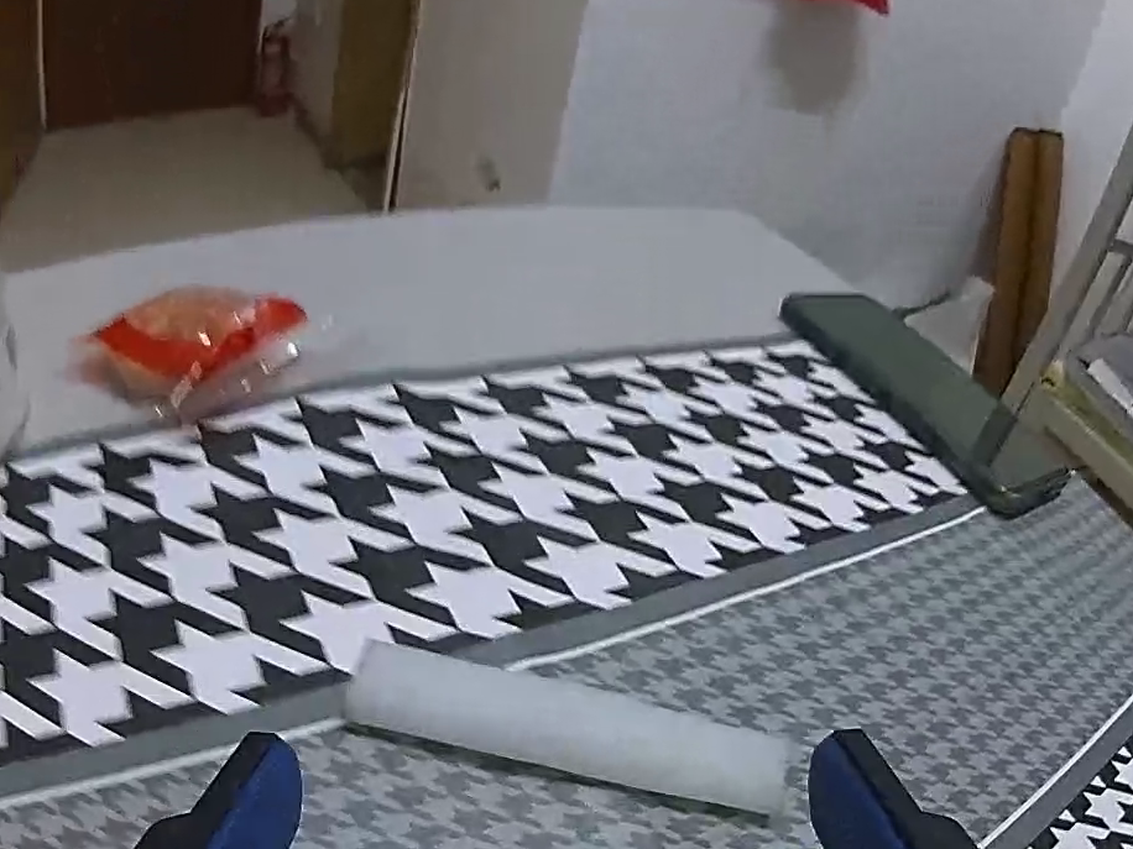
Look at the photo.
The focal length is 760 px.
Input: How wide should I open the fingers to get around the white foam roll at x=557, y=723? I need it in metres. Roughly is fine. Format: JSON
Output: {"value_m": 0.02}
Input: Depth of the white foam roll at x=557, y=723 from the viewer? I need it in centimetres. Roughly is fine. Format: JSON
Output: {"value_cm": 17}
